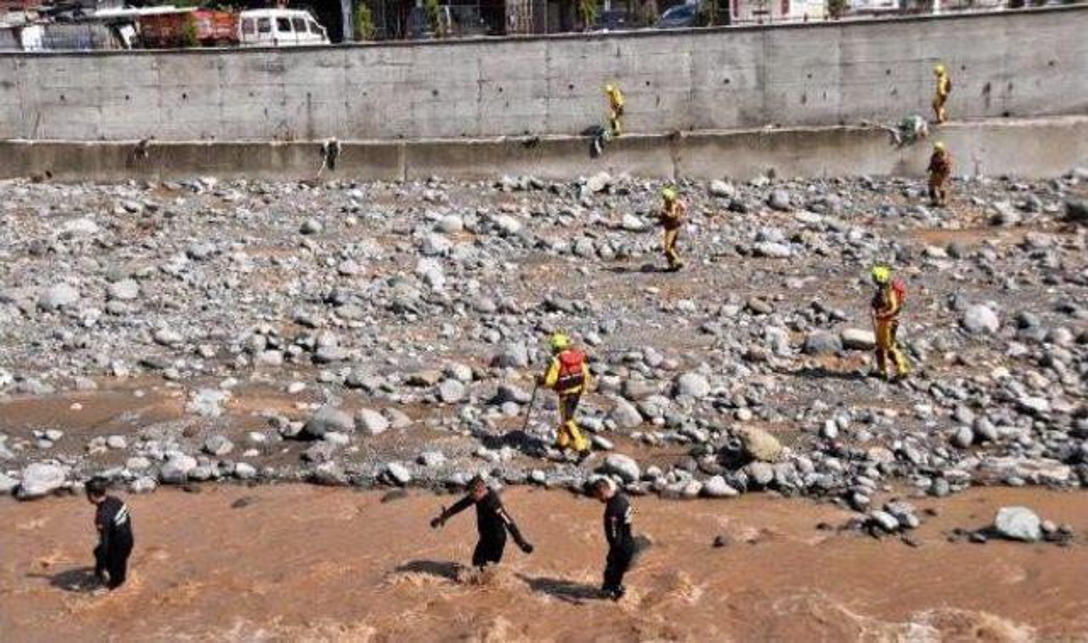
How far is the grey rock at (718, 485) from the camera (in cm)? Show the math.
Endpoints: (701, 491), (738, 491)
Actual size ~ 39.3 cm
Size in the image = 738 - 701 = 37 px
Focal length ~ 1160 px
Distance = focal length * actual size / size in the image = 1160 * 39.3 / 37 = 1232.1 cm
